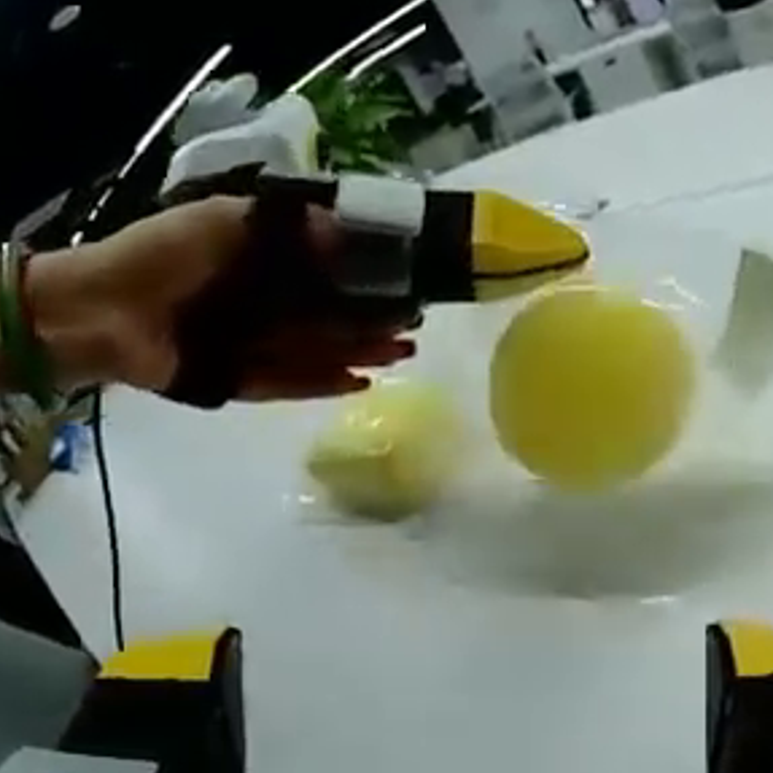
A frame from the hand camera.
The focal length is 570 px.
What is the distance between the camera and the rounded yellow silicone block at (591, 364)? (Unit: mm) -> 207 mm
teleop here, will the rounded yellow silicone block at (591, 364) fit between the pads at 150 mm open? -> yes
